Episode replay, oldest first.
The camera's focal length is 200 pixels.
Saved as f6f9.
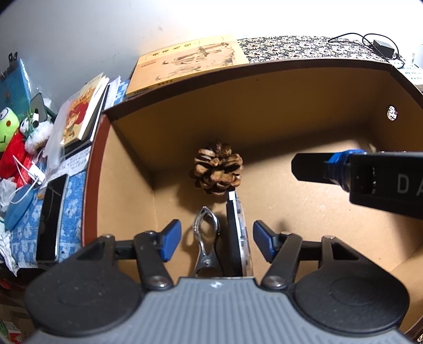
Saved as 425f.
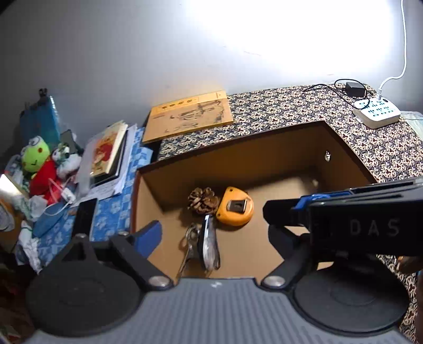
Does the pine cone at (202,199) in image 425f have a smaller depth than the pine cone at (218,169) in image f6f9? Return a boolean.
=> False
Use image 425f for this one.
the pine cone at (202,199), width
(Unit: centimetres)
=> Roughly 5 cm.
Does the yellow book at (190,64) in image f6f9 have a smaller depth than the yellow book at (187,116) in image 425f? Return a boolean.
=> True
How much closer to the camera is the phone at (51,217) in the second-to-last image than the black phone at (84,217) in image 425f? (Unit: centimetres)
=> 15 cm.
